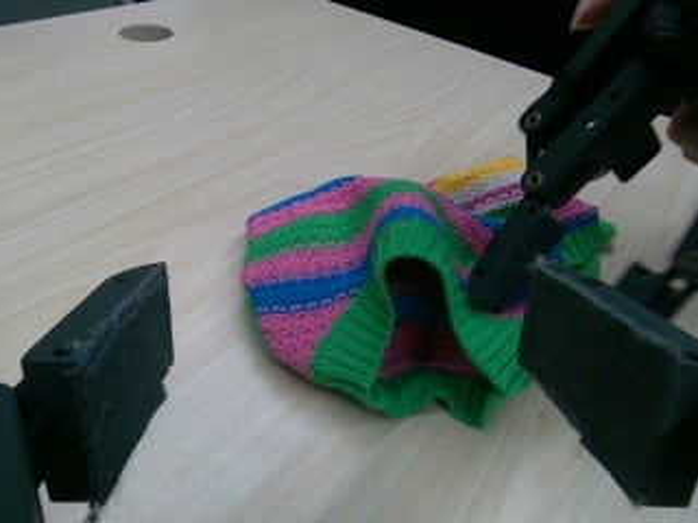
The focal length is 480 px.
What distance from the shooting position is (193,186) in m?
0.267

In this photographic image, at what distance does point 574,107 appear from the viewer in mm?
173

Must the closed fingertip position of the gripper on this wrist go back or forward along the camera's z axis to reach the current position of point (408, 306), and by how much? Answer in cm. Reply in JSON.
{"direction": "forward", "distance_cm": 7.3}

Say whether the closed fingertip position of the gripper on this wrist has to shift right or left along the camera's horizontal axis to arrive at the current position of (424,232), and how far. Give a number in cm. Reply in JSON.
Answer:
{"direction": "right", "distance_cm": 2.7}

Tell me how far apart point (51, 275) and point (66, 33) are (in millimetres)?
314

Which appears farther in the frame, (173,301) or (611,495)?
(173,301)

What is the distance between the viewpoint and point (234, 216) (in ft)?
0.830

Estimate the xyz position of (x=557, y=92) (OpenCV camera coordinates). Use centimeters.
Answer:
(7.2, -5.9, 17.2)

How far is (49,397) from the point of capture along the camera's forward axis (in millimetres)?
61

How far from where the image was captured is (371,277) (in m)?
0.174

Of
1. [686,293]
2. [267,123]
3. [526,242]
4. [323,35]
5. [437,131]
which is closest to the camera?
[686,293]

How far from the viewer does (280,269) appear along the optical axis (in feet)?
0.641

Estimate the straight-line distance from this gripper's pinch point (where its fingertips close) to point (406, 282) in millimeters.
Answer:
77

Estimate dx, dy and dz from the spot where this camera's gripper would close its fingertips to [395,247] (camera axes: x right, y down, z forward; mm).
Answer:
(17, -12, 51)

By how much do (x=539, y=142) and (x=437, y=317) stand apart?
74 millimetres

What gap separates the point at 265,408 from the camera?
0.576 ft

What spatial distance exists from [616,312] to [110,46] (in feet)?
1.483

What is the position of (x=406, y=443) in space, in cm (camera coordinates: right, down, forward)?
(2.1, 6.7, 17.6)

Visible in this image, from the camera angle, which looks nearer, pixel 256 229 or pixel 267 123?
pixel 256 229

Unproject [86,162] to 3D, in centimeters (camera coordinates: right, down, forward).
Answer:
(-15.7, -5.9, 26.9)

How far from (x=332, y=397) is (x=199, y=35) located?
39.0 cm

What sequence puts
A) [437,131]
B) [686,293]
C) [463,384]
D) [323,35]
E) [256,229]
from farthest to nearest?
[323,35]
[437,131]
[256,229]
[463,384]
[686,293]

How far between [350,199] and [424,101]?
0.213m

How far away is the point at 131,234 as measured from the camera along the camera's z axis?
231mm

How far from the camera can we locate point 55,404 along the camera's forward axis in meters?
0.061

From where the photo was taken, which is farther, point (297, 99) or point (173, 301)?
point (297, 99)

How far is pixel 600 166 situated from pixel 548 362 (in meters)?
0.116
